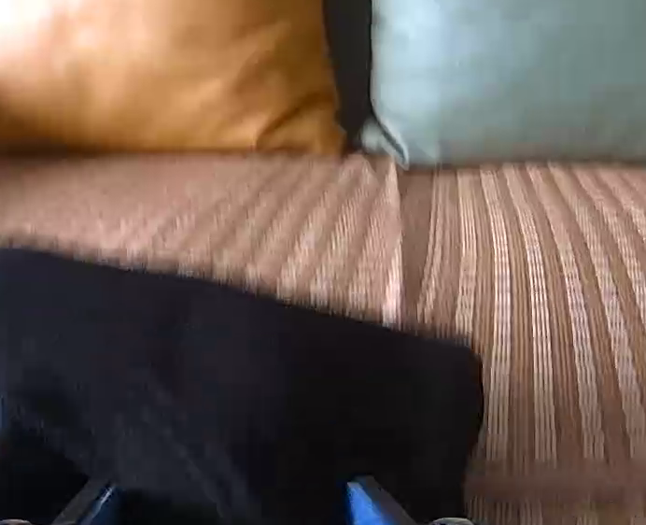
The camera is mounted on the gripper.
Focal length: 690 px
For this image, determine the depth of the surface at column 534, row 198. In millimetres, please. It's roughly 468 millimeters from the lens.
Which is closest to the camera between the surface at column 273, row 115 and the surface at column 429, row 255? The nearer one is the surface at column 429, row 255.
Can you tell how far the surface at column 467, row 166 is from the camera, in millimetres? Roughly 551 millimeters from the viewpoint.
Let me know how far beyond the surface at column 342, row 255 the surface at column 163, row 78 sits along the viewing direction. In millimetres, please. My estimate is 164 millimeters.
Let me know the depth of the surface at column 354, row 21. In millimetres, please. I'd say 584 millimeters.
Give an estimate of the distance between the surface at column 534, row 198 and the surface at column 467, row 166. In millimetres, please. 94 millimeters
